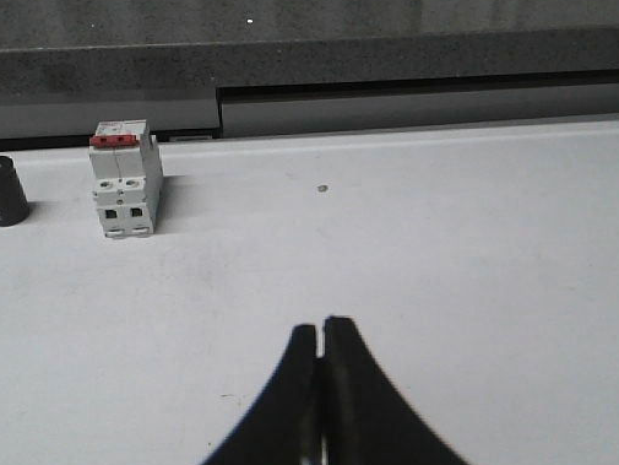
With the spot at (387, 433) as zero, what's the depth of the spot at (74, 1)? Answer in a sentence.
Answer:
Compared with the spot at (387, 433), the spot at (74, 1) is farther from the lens by 0.497 m.
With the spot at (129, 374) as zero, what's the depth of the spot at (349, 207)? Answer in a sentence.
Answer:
Compared with the spot at (129, 374), the spot at (349, 207) is farther from the lens by 0.121 m.
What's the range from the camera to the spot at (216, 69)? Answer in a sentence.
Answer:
Seen from the camera, the spot at (216, 69) lies at a depth of 0.502 m.
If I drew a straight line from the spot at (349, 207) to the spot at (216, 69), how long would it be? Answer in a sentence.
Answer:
The distance of the spot at (349, 207) from the spot at (216, 69) is about 0.163 m.
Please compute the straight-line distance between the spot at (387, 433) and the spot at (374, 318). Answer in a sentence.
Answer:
Going straight from the spot at (387, 433) to the spot at (374, 318) covers 0.308 m.
